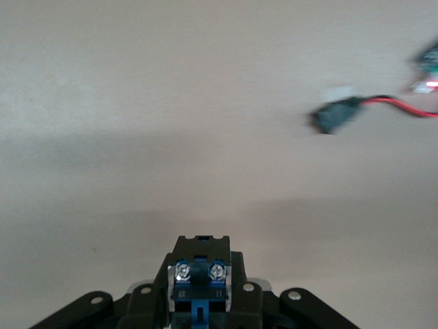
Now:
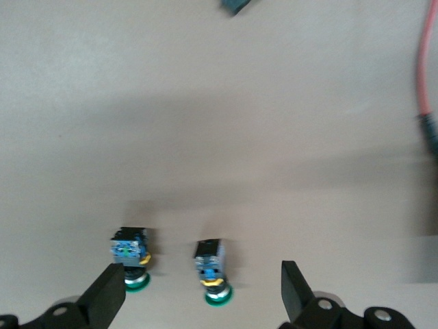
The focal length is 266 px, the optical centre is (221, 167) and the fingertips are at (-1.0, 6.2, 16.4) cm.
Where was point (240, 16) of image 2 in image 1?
[331, 134]
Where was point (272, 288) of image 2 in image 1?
out of view
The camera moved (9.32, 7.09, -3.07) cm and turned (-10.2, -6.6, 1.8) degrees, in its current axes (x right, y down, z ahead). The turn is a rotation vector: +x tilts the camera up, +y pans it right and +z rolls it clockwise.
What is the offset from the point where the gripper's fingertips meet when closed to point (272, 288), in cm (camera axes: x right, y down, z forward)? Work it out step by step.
In image 1: out of view, so can't triangulate
Depth by eye: about 35.6 cm
Right of the camera = (x - centre x) * depth / focal length = (272 - 221) * 35.6 / 266 = 6.8 cm
Down from the camera = (y - centre y) * depth / focal length = (288 - 167) * 35.6 / 266 = 16.2 cm
From the fingertips = (right, down, depth) - fingertips = (6.8, 16.2, 35.6) - (-1.0, 6.2, 16.4) = (7.8, 10.0, 19.2) cm
Between the fingers? no
